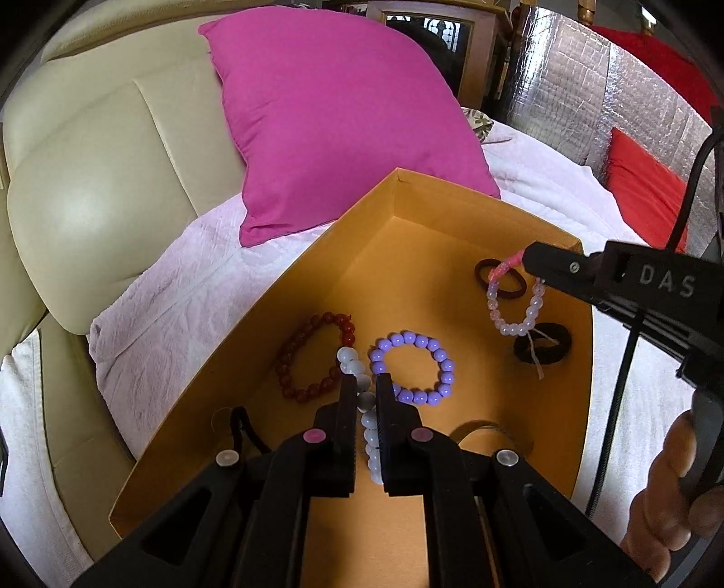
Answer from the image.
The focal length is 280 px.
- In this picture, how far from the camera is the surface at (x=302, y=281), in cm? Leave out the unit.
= 18.5
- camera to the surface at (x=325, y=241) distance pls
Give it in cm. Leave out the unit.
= 19.0
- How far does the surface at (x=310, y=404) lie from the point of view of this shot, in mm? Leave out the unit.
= 172
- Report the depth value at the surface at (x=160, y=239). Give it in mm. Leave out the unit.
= 243
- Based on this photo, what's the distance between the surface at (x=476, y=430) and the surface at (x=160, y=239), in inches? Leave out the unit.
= 13.7
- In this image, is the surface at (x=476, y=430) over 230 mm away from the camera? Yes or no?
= no
